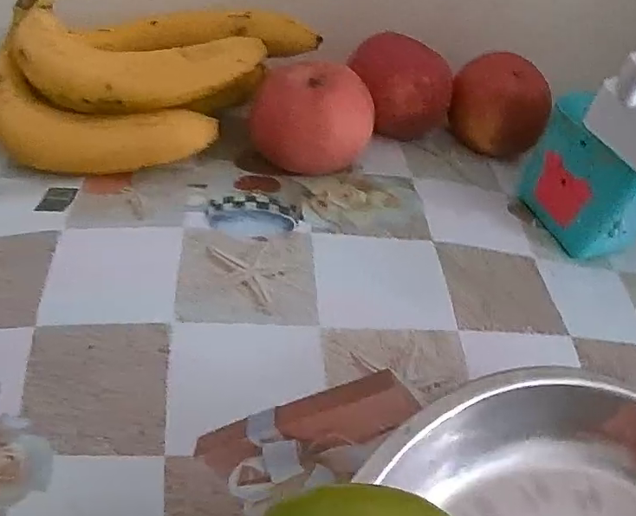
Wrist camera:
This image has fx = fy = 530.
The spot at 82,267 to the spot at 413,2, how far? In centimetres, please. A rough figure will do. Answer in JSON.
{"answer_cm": 30}
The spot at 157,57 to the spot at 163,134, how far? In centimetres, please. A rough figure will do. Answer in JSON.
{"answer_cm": 5}
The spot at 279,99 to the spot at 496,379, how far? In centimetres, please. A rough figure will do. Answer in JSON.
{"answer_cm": 19}
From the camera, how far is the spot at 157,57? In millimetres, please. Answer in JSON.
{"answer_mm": 281}
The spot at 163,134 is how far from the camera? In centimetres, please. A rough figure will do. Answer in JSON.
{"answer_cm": 29}
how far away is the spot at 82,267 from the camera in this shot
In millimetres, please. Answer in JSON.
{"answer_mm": 245}
